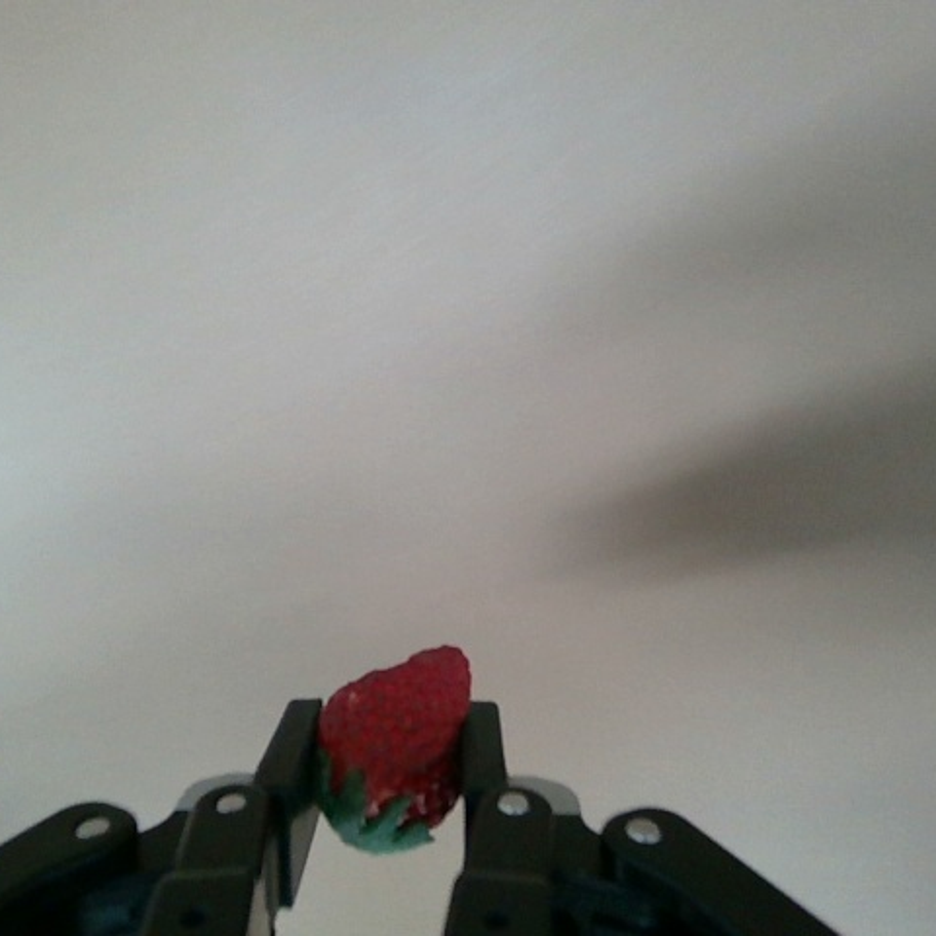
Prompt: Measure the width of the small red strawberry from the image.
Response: 2.5 centimeters

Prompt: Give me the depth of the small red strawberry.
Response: 13.2 centimeters

